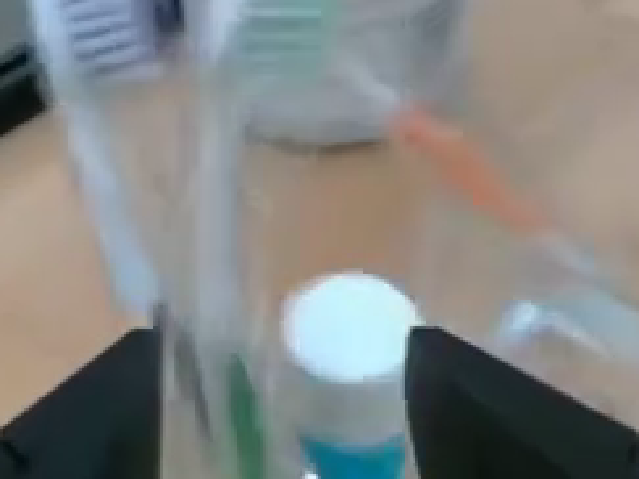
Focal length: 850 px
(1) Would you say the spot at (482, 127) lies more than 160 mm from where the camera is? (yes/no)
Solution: yes
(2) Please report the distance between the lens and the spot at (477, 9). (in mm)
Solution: 367 mm
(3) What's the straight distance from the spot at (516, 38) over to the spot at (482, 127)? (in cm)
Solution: 5.8 cm
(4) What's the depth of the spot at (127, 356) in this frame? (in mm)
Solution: 94 mm
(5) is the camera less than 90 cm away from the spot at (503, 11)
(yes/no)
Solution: yes
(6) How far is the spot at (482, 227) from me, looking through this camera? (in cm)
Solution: 28.4 cm
